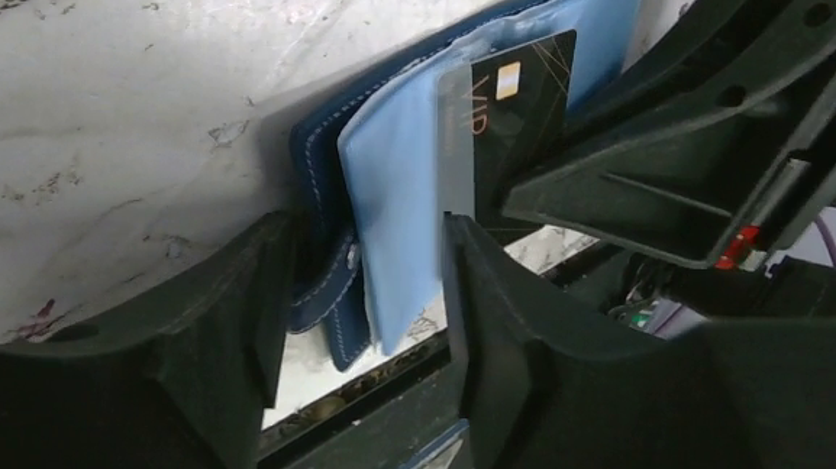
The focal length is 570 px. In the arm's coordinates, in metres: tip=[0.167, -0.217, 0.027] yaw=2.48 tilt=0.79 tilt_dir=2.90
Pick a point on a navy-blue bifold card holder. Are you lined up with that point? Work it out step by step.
Navy-blue bifold card holder: pixel (332, 300)
Spot straight below the gripper: (359, 220)
Gap right in the image ≈ -0.011 m
Gap up in the image ≈ -0.022 m
Image right, in the arm's axes = (cos(yaw), sin(yaw)) = (cos(2.48), sin(2.48)) = (-0.789, 0.614)
Image up, in the arm's axes = (-sin(yaw), cos(yaw)) = (-0.614, -0.789)
Move = gap right × image right + gap up × image up = -0.011 × (-0.789, 0.614) + (-0.022) × (-0.614, -0.789) = (0.022, 0.011) m
New position = tip + move = (0.167, -0.217) + (0.022, 0.011) = (0.189, -0.206) m
Length of the move = √(0.022² + 0.011²) = 0.025 m
Lined up (within 0.02 m)? 0.025 ≥ 0.02, so no
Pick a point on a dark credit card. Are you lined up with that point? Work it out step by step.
Dark credit card: pixel (502, 103)
Spot straight below the gripper: (359, 220)
Gap right in the image ≈ 0.059 m
Gap up in the image ≈ 0.013 m
Image right, in the arm's axes = (cos(yaw), sin(yaw)) = (cos(2.48), sin(2.48)) = (-0.789, 0.614)
Image up, in the arm's axes = (-sin(yaw), cos(yaw)) = (-0.614, -0.789)
Move = gap right × image right + gap up × image up = 0.059 × (-0.789, 0.614) + 0.013 × (-0.614, -0.789) = (-0.055, 0.026) m
New position = tip + move = (0.167, -0.217) + (-0.055, 0.026) = (0.112, -0.191) m
Length of the move = √((-0.055)² + 0.026²) = 0.061 m
Lined up (within 0.02 m)? 0.061 ≥ 0.02, so no
